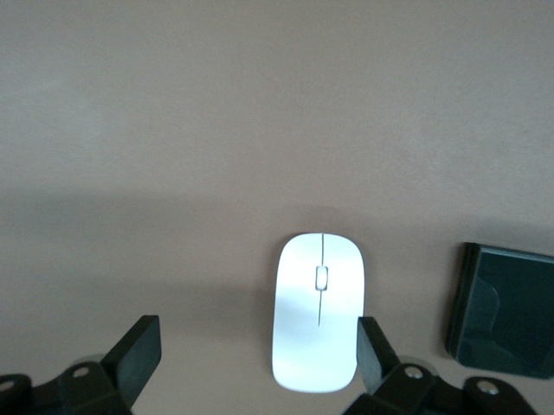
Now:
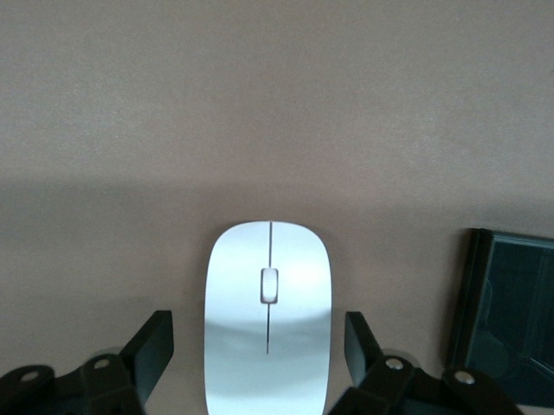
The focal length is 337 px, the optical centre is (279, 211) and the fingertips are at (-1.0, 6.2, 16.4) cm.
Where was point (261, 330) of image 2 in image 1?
[315, 309]
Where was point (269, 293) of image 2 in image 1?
[321, 283]
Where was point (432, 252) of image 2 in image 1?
[436, 258]
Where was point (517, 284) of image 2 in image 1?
[497, 283]
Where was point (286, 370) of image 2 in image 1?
[330, 339]
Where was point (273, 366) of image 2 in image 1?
[321, 336]
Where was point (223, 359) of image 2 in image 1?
[287, 329]
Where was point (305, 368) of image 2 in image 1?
[343, 341]
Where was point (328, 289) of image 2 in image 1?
[362, 283]
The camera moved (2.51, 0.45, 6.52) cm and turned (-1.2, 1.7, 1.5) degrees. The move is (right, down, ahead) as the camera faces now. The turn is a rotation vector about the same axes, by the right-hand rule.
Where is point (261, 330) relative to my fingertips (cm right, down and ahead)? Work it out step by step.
Same point in image 1: (315, 309)
Lens distortion: small
Without the rotation = (315, 309) rotated by (1.2, -1.7, -1.5) degrees = (307, 300)
Shift in x = 307 - 261 = 46 px
Pixels from centre = 307 - 279 = 28 px
Depth = (focal length · move right - pixels from centre · move ahead) / shift = (337 · 2.51 - 28 · 6.52) / 46 = (845.87 - 182.56) / 46 = 663.31 / 46 = 14.4 cm
Right of the camera = (x - centre x) · depth / focal length = (261 - 279) · 14.4 / 337 = -0.8 cm
Down from the camera = (y - centre y) · depth / focal length = (330 - 211) · 14.4 / 337 = 5.1 cm
Offset = (right, down, depth) - fingertips = (-0.8, 5.1, 14.4) - (-1.0, 6.2, 16.4) = (0.2, -1.1, -2.0) cm
Is that point where the fingertips would close? maybe
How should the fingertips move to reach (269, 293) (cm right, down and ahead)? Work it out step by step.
Same point in image 1: (321, 283)
Lens distortion: small
Without the rotation = (321, 283) rotated by (1.2, -1.7, -1.5) degrees = (312, 274)
Shift in x = 312 - 269 = 43 px
Pixels from centre = 312 - 279 = 33 px
Depth = (focal length · move right - pixels from centre · move ahead) / shift = (337 · 2.51 - 33 · 6.52) / 43 = (845.87 - 215.16) / 43 = 630.71 / 43 = 14.7 cm
Right of the camera = (x - centre x) · depth / focal length = (269 - 279) · 14.7 / 337 = -0.4 cm
Down from the camera = (y - centre y) · depth / focal length = (293 - 211) · 14.7 / 337 = 3.6 cm
Offset = (right, down, depth) - fingertips = (-0.4, 3.6, 14.7) - (-1.0, 6.2, 16.4) = (0.6, -2.6, -1.7) cm
Is that point where the fingertips would close? no
